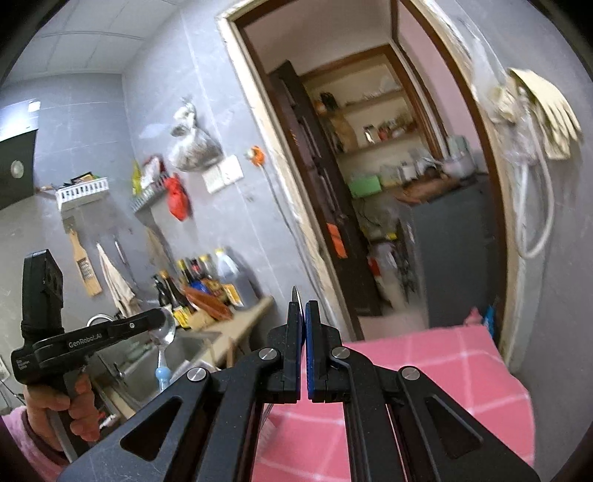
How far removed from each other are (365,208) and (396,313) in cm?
92.5

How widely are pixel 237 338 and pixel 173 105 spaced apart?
97.5 cm

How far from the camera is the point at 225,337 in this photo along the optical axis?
0.68 metres

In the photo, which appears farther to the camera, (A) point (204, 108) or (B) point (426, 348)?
(A) point (204, 108)

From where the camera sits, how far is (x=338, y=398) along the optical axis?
0.07m

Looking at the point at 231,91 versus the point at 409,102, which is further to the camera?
the point at 409,102

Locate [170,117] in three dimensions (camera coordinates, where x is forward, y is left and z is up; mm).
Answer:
(759, 558, 582)

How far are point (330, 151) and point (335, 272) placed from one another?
96.1 centimetres

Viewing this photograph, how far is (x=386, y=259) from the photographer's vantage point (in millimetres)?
1539

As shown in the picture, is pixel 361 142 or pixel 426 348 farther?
pixel 361 142

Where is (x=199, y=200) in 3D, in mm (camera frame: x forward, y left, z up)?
(846, 396, 202)

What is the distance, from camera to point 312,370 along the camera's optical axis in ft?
0.24

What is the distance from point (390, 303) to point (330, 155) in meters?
1.19

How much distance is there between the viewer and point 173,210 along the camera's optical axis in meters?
0.81

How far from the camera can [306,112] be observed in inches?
52.43

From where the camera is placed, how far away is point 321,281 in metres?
0.80

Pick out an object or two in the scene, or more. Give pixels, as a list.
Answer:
- light-blue handle bead (162, 372)

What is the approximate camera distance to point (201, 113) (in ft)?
2.32
